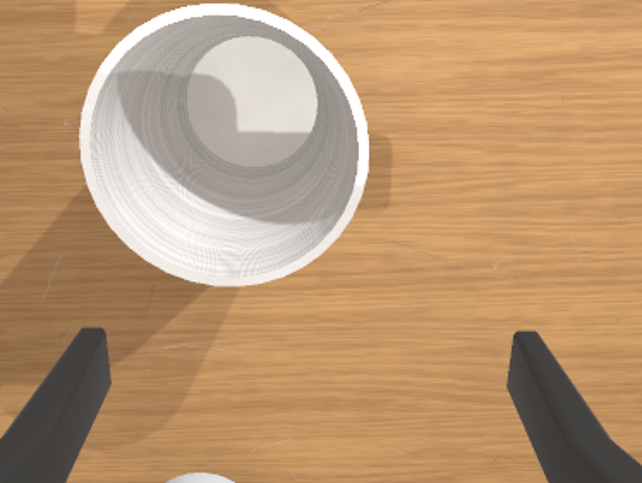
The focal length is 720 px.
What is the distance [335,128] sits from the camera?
9.74 inches

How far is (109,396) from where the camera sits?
343mm

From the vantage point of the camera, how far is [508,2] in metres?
0.280

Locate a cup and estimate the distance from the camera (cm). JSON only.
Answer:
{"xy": [224, 145], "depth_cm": 29.6}

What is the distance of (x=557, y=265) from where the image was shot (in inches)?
12.56

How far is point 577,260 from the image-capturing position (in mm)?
318

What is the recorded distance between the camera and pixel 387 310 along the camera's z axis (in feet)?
1.072

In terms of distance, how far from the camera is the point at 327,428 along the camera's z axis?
349 millimetres

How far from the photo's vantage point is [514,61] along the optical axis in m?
0.288

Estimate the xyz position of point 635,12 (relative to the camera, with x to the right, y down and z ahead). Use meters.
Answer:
(0.125, -0.091, 0.281)
